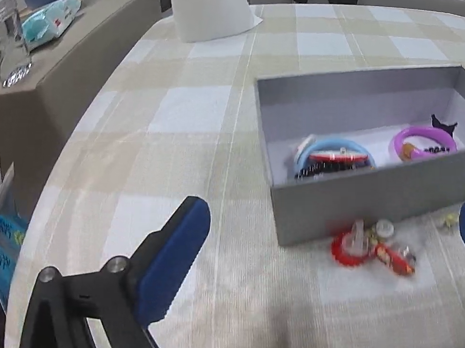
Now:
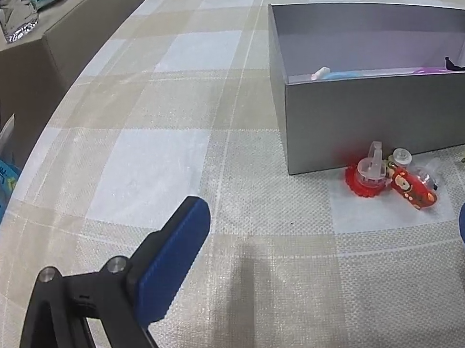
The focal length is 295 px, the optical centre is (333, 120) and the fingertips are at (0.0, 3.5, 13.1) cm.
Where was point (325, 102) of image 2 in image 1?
[310, 195]
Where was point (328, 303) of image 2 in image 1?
out of view
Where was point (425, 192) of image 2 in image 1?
[404, 265]
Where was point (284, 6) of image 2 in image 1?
[268, 80]
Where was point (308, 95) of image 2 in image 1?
[293, 194]
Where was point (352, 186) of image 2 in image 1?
[338, 258]
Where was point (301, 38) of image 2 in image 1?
[286, 107]
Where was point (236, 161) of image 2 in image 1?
[230, 232]
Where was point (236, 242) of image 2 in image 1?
[234, 310]
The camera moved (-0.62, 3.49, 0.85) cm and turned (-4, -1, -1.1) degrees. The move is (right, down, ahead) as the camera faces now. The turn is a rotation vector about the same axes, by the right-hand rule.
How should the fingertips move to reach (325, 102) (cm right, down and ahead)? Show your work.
Same point in image 1: (310, 195)
Lens distortion: small
Without the rotation = (310, 195) rotated by (4, 1, 1.1) degrees = (314, 173)
Disparity in y = 173 - 102 = 71 px
Pixels from centre = 173 - 120 = 53 px
Depth = (focal length * move down - pixels from centre * move ahead) / disparity = (295 * 3.49 - 53 * 0.85) / 71 = (1029.55 - 45.05) / 71 = 984.5 / 71 = 13.9 cm
Right of the camera = (x - centre x) * depth / focal length = (325 - 333) * 13.9 / 295 = -0.4 cm
Down from the camera = (y - centre y) * depth / focal length = (102 - 120) * 13.9 / 295 = -0.8 cm
Offset = (right, down, depth) - fingertips = (-0.4, -0.8, 13.9) - (0.0, 3.5, 13.1) = (-0.4, -4.3, 0.8) cm
Is that point where the fingertips would close? no
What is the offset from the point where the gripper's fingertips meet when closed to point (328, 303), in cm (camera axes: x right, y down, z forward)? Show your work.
Same point in image 1: out of view, so can't triangulate
Depth ≈ 11.3 cm
Right of the camera ≈ -0.2 cm
Down from the camera ≈ 8.2 cm
Offset = (right, down, depth) - fingertips = (-0.2, 8.2, 11.3) - (0.0, 3.5, 13.1) = (-0.2, 4.7, -1.8) cm
Is that point where the fingertips would close? no
